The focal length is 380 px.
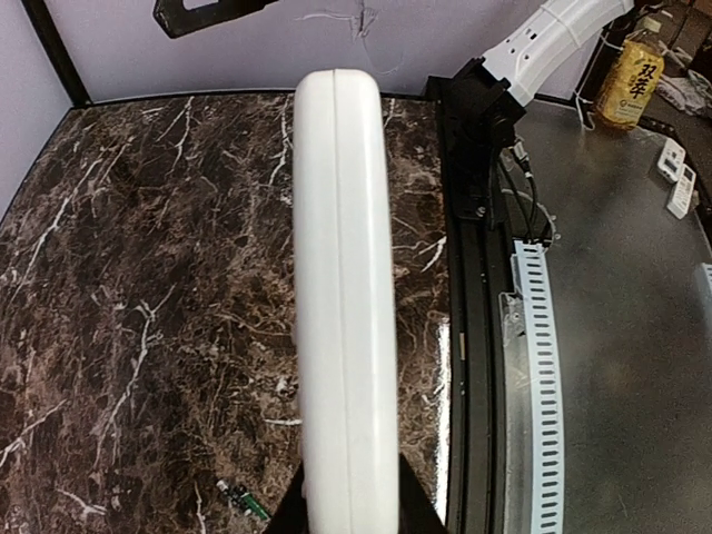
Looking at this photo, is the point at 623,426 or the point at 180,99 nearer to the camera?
the point at 623,426

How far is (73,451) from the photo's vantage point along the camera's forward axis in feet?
1.027

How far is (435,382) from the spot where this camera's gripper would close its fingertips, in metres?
0.290

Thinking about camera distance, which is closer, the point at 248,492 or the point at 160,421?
the point at 248,492

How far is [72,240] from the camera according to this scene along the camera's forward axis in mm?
440

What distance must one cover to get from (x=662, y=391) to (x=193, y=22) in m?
0.566

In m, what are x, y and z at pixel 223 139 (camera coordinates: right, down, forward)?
(-0.183, -0.190, 0.523)

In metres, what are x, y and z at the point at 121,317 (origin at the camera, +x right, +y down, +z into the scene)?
(-0.262, 0.057, 0.390)

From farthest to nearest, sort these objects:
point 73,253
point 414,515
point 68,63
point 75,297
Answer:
point 68,63
point 73,253
point 75,297
point 414,515

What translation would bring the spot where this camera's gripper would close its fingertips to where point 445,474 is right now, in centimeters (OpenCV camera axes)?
(9.1, 14.1, 22.6)

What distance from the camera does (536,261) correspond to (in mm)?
426

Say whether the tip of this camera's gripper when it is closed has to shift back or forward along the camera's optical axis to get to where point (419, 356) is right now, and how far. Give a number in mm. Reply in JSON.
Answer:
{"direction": "forward", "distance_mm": 284}

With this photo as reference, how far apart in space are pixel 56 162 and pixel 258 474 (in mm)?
603

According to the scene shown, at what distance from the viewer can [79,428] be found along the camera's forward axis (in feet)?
1.069

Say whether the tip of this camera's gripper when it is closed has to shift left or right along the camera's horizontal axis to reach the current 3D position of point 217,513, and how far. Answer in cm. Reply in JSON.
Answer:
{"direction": "left", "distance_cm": 2.8}

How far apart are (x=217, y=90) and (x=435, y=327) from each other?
22.86 inches

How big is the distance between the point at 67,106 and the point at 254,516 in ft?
2.876

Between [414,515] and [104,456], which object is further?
[104,456]

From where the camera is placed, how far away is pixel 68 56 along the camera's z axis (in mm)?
552

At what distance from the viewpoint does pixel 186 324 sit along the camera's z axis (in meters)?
0.389

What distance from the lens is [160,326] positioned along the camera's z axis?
0.387m

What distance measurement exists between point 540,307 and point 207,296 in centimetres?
37.6

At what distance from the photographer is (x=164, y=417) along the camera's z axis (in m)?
0.340

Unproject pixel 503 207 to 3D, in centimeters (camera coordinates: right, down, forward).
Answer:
(20.2, -7.9, 46.0)

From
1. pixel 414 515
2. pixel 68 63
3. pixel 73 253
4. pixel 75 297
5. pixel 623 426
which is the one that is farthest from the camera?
pixel 68 63

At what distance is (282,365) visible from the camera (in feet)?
1.217

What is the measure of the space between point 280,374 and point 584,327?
34.7cm
